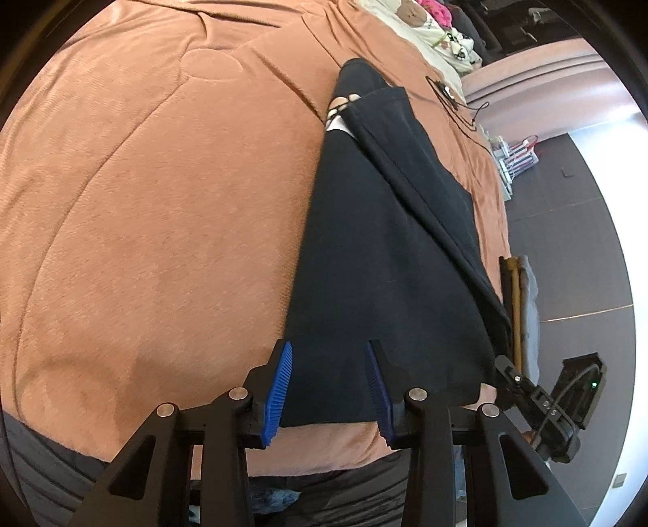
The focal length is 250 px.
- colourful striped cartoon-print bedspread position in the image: Not in frame.
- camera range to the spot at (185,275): 102 millimeters.
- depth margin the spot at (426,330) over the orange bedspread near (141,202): 101 millimeters.
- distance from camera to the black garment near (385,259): 172 millimeters.
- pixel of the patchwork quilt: Not in view.
